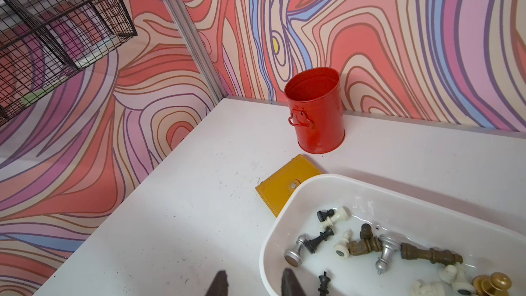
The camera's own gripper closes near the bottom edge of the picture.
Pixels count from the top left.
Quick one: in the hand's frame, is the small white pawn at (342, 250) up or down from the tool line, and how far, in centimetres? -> down 14.7 centimetres
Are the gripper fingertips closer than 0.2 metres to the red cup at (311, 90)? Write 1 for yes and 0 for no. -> 0
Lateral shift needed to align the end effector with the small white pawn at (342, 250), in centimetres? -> right 11.3 centimetres
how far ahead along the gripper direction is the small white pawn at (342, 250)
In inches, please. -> 5.7 inches
